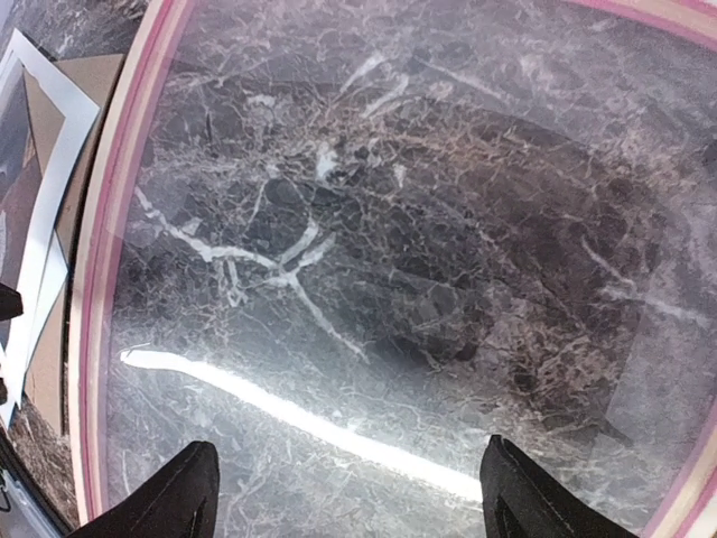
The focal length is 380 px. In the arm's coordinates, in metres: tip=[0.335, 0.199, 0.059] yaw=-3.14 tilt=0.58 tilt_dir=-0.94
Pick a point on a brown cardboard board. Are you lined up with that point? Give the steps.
Brown cardboard board: pixel (95, 73)
Going straight down, the gripper lands at: (395, 408)
Offset right in the image: about -0.210 m
Offset up in the image: about 0.194 m
Image right, in the arm's axes = (cos(yaw), sin(yaw)) = (cos(-3.14), sin(-3.14)) = (-1.000, -0.002)
Image up, in the arm's axes = (-sin(yaw), cos(yaw)) = (0.002, -1.000)
Move = offset right * image right + offset up * image up = -0.210 * (-1.000, -0.002) + 0.194 * (0.002, -1.000) = (0.210, -0.194) m
New position = tip + move = (0.335, 0.199) + (0.210, -0.194) = (0.545, 0.005) m
Distance to move = sqrt(0.210^2 + (-0.194)^2) = 0.286 m
Lined up (within 0.02 m)? 0.286 >= 0.02, so no
